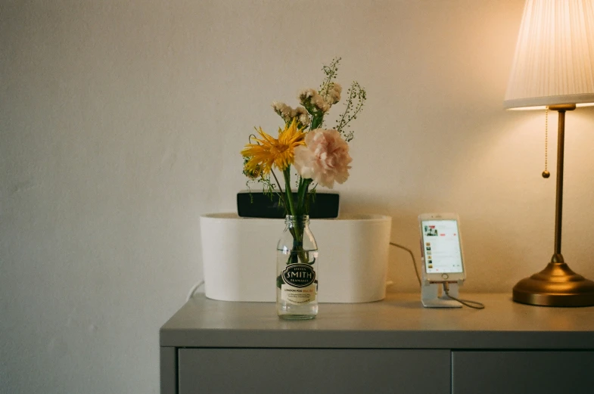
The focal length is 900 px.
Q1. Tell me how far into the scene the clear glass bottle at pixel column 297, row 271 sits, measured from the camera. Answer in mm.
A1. 1433 millimeters

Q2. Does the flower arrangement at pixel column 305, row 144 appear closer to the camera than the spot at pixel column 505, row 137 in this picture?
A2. Yes

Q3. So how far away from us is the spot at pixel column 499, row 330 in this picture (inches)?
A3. 53.8 inches

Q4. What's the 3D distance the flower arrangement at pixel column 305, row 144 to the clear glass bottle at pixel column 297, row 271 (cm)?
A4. 20.3 centimeters

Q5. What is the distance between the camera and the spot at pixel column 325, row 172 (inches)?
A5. 54.0 inches

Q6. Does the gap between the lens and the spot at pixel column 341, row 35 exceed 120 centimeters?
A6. Yes

